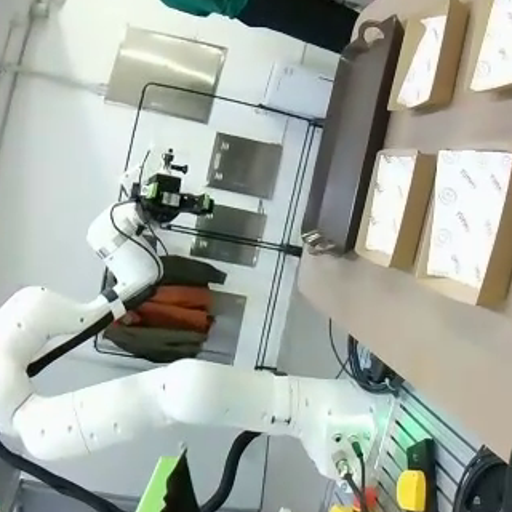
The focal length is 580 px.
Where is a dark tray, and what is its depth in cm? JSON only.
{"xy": [354, 93], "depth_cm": 99.9}
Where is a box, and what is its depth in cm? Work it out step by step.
Pixel: (482, 194)
Edges: (459, 299), (490, 149)
Span in the image = √((490 - 459)² + (299 - 149)²) = 153 px
True span ≈ 14.5 cm
Distance = focal length × true span / span in the image = 580 × 14.5 / 153 = 55.0 cm
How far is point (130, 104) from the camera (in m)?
3.937
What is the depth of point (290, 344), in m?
4.367
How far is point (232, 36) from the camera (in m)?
4.017
